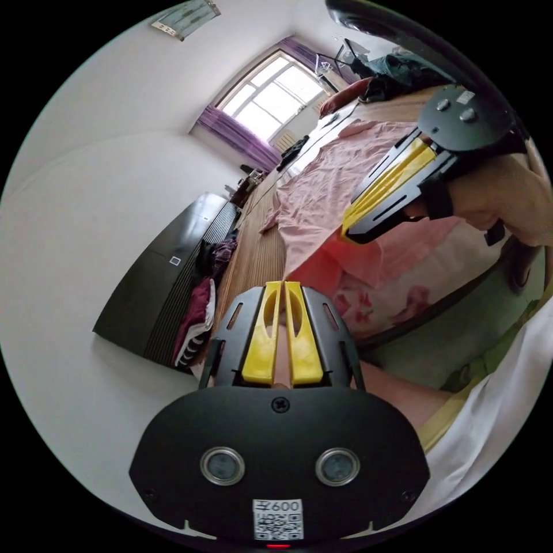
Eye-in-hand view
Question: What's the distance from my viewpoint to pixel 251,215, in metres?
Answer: 1.390 metres

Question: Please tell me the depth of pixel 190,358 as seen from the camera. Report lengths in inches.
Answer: 34.4 inches

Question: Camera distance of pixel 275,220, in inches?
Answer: 31.0 inches

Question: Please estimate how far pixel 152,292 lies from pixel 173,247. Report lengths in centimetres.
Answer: 58.5 centimetres

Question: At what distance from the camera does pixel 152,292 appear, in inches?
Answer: 46.6 inches

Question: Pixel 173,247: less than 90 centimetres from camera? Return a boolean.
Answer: false

